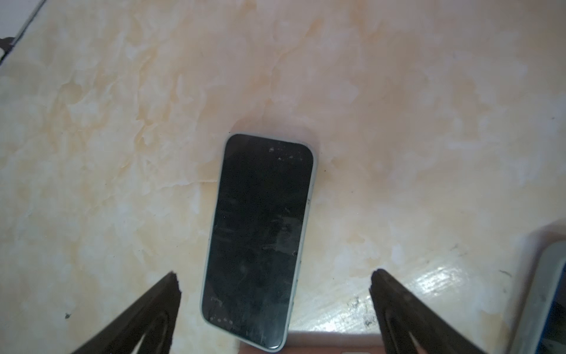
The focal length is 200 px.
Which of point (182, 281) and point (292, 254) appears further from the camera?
point (182, 281)

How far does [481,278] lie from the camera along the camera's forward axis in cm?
12.3

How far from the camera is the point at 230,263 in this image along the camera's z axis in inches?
6.29

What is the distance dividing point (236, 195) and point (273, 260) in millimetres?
55

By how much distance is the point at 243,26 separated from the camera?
16.1 cm

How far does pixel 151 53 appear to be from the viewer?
0.608ft

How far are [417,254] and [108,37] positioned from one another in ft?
1.060

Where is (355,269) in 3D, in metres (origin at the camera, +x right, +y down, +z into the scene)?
(0.058, 0.068, 0.143)

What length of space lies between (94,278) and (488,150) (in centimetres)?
35.7

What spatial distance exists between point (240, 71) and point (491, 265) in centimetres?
21.1

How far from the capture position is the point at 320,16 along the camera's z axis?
0.475ft

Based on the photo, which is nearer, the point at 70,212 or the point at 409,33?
the point at 409,33

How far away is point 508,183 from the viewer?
0.118 meters

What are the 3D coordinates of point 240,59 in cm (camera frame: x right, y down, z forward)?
(-2.8, -8.3, 16.2)

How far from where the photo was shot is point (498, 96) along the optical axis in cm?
11.9

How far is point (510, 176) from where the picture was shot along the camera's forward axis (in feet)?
0.387

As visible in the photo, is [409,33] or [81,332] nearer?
[409,33]

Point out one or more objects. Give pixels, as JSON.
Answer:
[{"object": "pale green case", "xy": [538, 301]}]
